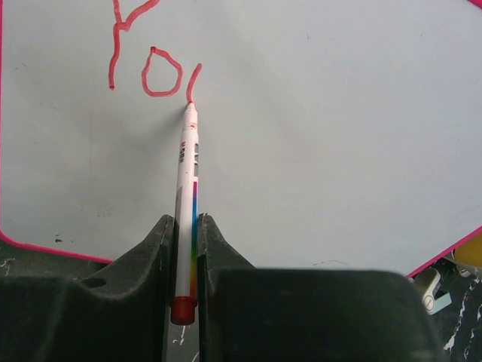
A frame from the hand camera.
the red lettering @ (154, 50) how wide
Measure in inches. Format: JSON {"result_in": 0.9}
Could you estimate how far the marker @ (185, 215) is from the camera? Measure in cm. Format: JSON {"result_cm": 13.9}
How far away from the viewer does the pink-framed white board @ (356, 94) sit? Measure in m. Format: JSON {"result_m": 0.202}
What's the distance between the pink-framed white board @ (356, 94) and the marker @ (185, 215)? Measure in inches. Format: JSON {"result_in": 5.5}
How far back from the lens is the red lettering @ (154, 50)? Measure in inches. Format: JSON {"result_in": 7.0}
